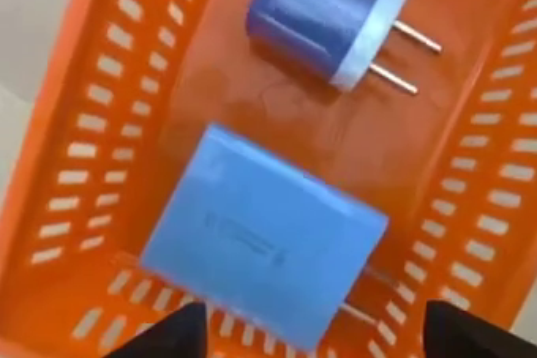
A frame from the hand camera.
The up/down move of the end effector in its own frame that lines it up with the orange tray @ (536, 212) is 2.3 cm up.
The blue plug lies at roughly 12.2 cm from the camera.
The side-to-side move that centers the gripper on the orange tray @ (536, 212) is 4.6 cm to the right.
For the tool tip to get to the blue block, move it 1.3 cm to the left, 1.1 cm up and 2.4 cm forward.
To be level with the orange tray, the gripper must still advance 0.9 cm.
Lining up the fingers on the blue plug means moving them 0.1 cm to the right and 6.3 cm up.
